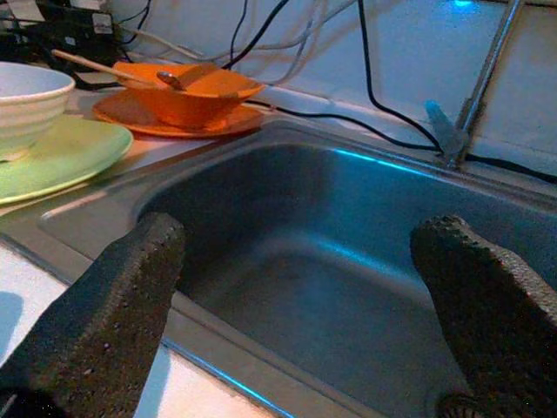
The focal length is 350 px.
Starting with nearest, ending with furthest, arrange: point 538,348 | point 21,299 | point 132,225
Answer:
point 538,348
point 21,299
point 132,225

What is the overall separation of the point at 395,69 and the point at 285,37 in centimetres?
17.3

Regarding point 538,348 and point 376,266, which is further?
point 376,266

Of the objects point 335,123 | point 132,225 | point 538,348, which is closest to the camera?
point 538,348

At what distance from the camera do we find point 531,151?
0.440 m

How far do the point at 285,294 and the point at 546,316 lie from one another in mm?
391

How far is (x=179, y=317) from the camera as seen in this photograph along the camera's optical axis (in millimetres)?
178

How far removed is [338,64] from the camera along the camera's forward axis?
20.00 inches

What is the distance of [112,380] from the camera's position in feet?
0.202

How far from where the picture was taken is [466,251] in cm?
7.9

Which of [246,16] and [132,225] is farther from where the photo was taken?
[246,16]

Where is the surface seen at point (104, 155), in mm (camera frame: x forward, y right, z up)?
(310, -153, 43)

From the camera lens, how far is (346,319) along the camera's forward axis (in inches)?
16.36

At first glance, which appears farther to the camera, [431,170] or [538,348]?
[431,170]

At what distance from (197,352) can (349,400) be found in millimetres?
72

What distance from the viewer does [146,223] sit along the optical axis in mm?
88

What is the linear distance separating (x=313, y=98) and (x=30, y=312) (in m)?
0.469

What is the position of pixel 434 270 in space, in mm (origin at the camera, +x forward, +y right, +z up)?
(90, 41, -17)

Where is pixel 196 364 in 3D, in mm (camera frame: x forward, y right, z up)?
(157, -36, -72)

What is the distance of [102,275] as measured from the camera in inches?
2.68

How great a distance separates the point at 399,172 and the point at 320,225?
128mm

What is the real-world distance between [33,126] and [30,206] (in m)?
0.069

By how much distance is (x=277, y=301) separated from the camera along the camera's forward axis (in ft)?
1.404
